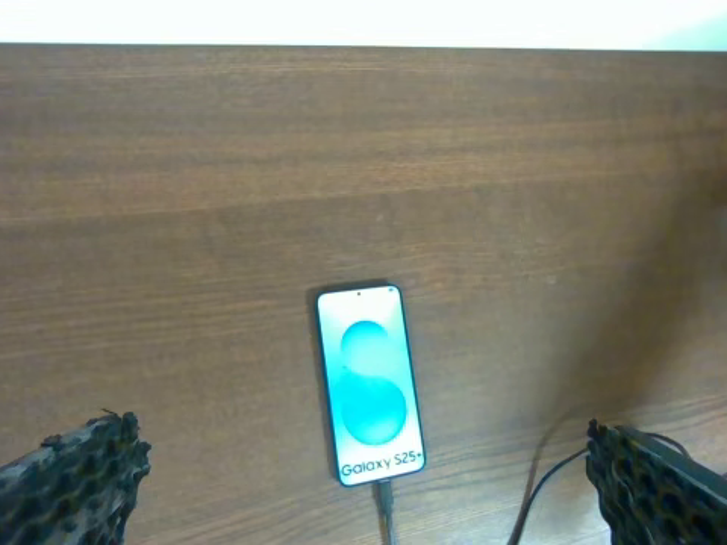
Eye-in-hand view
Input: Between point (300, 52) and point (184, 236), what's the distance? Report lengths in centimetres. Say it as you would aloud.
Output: twenty centimetres
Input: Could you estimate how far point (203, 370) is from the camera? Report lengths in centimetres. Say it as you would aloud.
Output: thirty-nine centimetres
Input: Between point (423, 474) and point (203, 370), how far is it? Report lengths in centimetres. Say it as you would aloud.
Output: twenty centimetres
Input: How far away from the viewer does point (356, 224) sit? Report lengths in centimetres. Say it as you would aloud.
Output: forty-four centimetres
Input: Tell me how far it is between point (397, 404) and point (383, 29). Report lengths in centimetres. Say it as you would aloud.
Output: thirty-four centimetres
